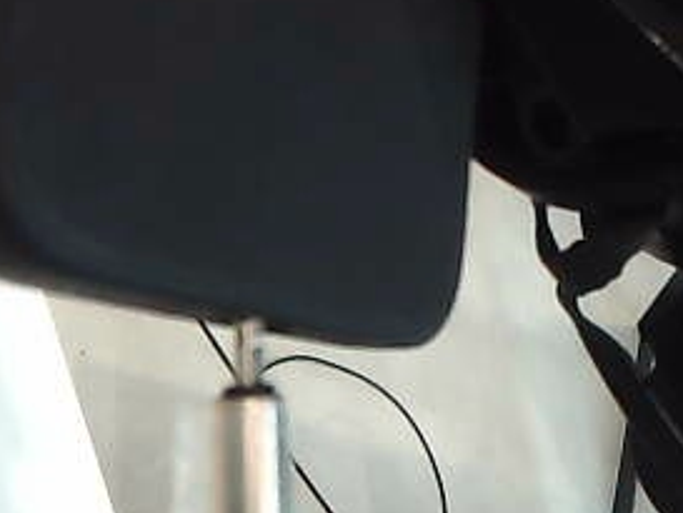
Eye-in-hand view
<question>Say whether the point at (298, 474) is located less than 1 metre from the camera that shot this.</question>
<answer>No.</answer>
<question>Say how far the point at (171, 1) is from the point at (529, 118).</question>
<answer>0.10 metres.</answer>
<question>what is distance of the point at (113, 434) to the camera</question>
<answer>1.49 metres.</answer>
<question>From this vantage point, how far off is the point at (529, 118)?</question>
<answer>0.18 metres.</answer>
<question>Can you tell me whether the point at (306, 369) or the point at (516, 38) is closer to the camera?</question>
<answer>The point at (516, 38).</answer>
